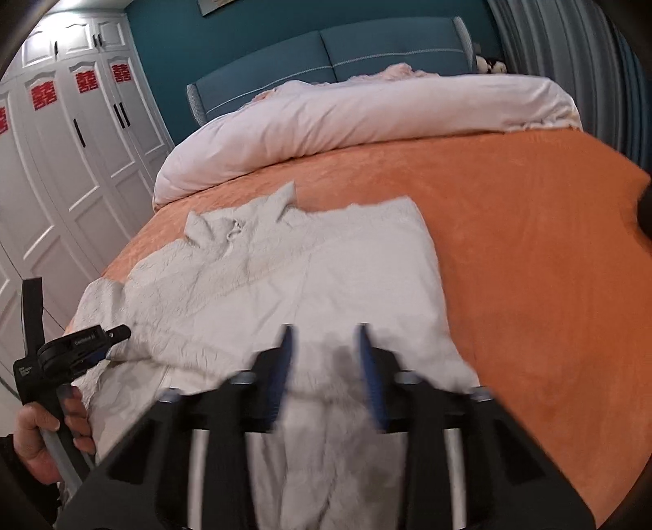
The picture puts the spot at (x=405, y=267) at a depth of 8 in.
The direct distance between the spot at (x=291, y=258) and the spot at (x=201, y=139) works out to 31 in.
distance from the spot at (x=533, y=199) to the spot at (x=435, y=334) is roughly 12 in
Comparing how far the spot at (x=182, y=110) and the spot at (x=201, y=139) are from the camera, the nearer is the spot at (x=201, y=139).
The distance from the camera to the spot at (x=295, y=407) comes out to 5 in.
